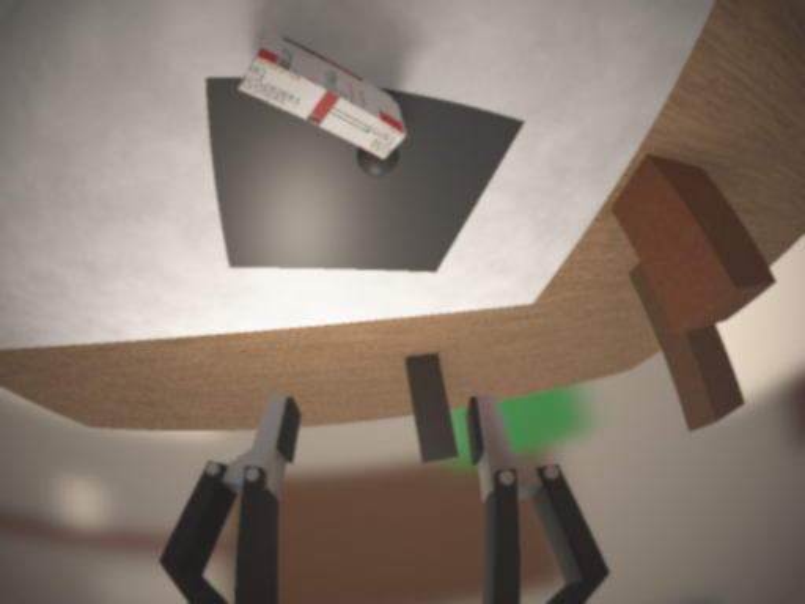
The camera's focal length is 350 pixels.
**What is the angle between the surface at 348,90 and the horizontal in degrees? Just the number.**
89

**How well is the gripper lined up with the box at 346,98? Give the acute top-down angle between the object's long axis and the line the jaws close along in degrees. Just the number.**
42

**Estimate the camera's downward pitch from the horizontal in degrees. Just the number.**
29

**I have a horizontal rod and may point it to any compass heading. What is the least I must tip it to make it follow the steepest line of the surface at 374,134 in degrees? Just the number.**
0

